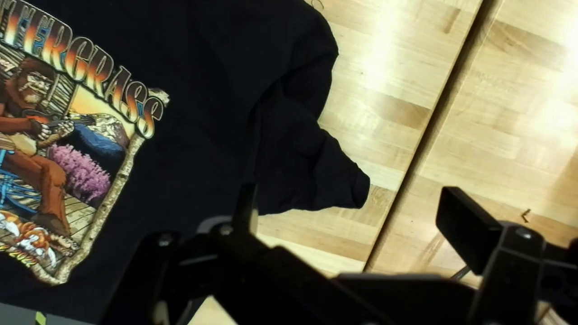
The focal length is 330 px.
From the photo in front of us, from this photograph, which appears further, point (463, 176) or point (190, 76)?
point (463, 176)

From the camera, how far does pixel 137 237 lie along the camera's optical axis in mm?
412

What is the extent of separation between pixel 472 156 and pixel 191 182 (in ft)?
1.097

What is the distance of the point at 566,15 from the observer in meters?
0.350

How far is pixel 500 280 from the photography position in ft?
0.282

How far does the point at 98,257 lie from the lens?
16.61 inches

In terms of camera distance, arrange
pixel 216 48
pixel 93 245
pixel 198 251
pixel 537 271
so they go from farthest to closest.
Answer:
1. pixel 93 245
2. pixel 216 48
3. pixel 198 251
4. pixel 537 271

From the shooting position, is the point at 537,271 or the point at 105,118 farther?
the point at 105,118

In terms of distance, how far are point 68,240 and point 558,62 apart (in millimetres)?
612

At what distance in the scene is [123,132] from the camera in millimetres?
378

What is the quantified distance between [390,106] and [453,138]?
0.281 feet

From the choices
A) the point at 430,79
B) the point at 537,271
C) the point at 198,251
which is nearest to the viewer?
the point at 537,271

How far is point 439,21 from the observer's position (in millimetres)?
352

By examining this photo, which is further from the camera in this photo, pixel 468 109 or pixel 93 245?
pixel 93 245

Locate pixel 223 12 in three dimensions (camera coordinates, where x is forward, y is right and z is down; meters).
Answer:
(0.324, -0.064, -0.147)

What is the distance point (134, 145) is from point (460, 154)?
0.383m

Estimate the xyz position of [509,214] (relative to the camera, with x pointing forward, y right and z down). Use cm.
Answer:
(41.8, 27.7, 6.5)

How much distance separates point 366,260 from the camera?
44.3cm

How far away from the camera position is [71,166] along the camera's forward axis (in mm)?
387

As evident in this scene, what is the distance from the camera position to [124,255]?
0.419m

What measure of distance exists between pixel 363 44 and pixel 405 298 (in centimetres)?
32.0

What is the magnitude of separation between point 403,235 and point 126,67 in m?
0.385

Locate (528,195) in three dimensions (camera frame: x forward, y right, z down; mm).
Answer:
(411, 296, 41)
